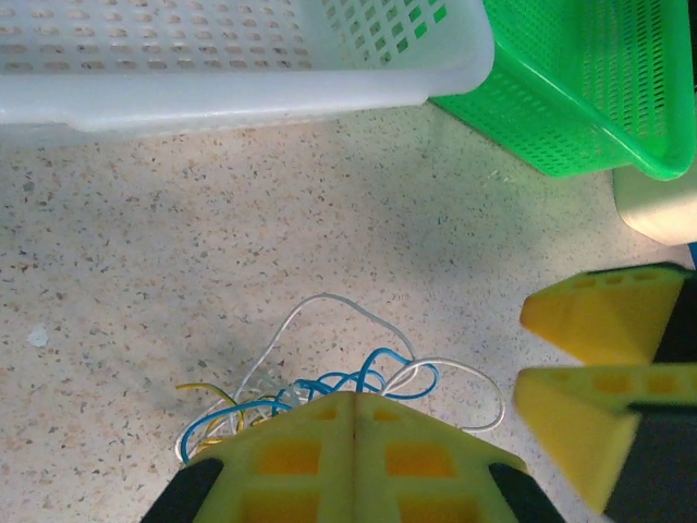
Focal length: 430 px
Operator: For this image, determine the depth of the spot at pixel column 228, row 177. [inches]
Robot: Around 9.7 inches.
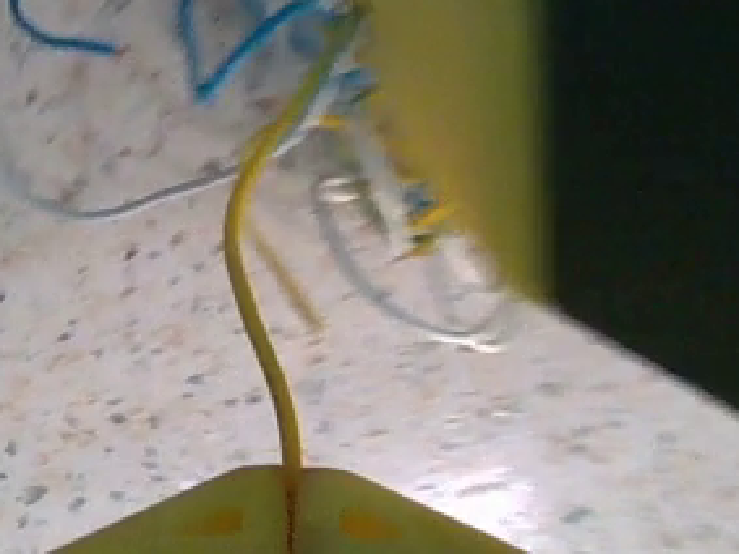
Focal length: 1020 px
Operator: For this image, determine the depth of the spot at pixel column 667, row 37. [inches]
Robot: Around 3.0 inches.
